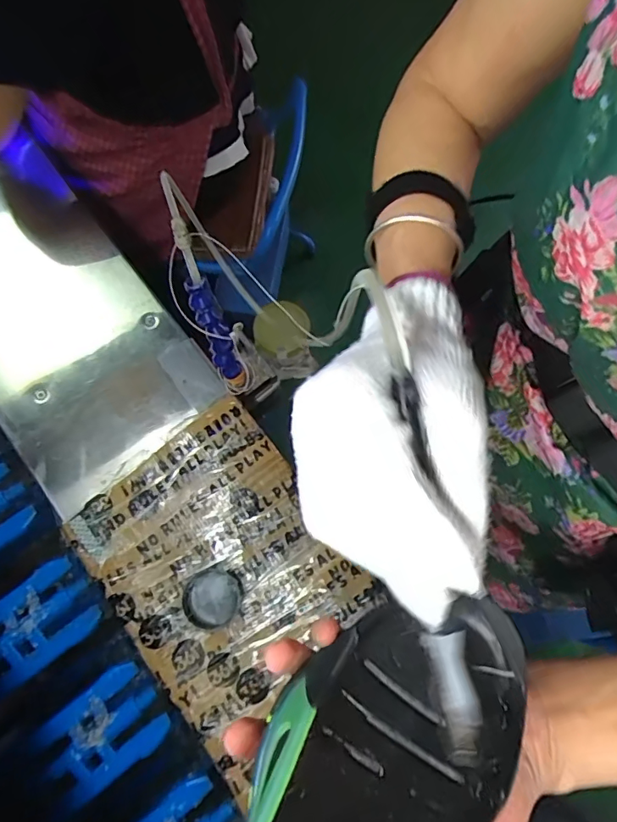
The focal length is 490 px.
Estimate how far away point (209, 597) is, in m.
0.522
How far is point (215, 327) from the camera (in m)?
0.527
